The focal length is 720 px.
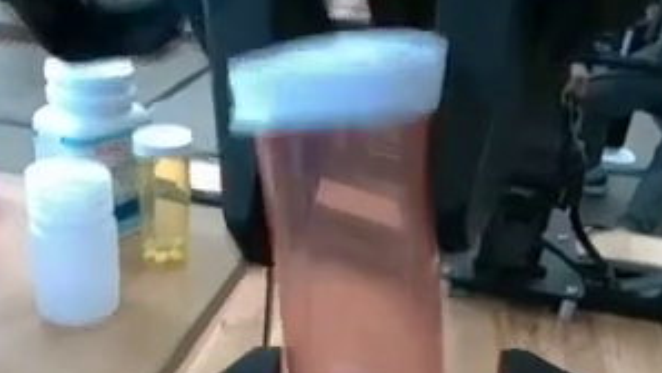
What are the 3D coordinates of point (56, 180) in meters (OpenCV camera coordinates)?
(-0.103, -0.002, 0.273)

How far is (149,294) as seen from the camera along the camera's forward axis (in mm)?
312

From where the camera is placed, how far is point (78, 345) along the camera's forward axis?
0.893ft

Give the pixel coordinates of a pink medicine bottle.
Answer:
(352, 298)

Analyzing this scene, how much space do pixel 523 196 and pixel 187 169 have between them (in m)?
0.363

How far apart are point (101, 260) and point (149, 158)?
5.8 centimetres

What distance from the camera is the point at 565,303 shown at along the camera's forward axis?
1.985 ft

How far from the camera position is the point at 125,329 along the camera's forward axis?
285mm

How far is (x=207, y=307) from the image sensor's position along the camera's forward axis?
1.018 feet

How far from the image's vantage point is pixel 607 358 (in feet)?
1.818

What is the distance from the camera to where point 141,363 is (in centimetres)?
26.7

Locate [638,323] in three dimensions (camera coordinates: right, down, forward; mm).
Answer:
(266, 118, 609)

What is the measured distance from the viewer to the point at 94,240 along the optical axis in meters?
0.279
